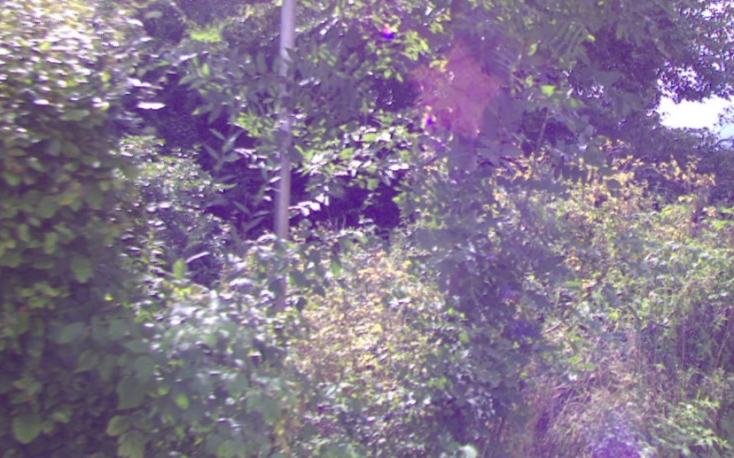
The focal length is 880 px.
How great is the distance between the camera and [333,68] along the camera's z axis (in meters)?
3.61

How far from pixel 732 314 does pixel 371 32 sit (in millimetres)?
2742

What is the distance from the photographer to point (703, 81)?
12.1 metres

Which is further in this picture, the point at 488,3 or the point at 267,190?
the point at 488,3

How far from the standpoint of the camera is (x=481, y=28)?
3.08m

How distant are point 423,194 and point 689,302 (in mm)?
2208

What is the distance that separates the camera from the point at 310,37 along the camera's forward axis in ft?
11.7

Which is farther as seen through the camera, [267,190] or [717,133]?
[717,133]

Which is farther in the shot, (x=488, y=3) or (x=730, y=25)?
(x=730, y=25)

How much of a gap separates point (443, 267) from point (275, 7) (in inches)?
308

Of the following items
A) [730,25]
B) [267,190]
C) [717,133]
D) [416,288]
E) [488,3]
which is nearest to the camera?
[267,190]

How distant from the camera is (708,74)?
12099mm

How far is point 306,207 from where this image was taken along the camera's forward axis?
4.25 m

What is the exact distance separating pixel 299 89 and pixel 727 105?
8273 millimetres

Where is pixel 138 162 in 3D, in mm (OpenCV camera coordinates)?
(-656, -189, 2665)

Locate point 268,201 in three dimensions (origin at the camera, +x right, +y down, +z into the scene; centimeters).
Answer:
(-32, -9, 294)

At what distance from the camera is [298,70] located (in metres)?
3.66

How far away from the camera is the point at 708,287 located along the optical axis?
496 cm

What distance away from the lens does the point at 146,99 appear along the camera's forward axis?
2822 mm

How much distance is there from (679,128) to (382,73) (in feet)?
23.0

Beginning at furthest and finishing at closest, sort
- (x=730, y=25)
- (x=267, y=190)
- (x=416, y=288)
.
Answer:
(x=730, y=25)
(x=416, y=288)
(x=267, y=190)

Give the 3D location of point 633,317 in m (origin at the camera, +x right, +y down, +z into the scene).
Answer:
(1.55, 0.49, 4.97)

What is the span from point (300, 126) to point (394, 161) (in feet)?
2.43
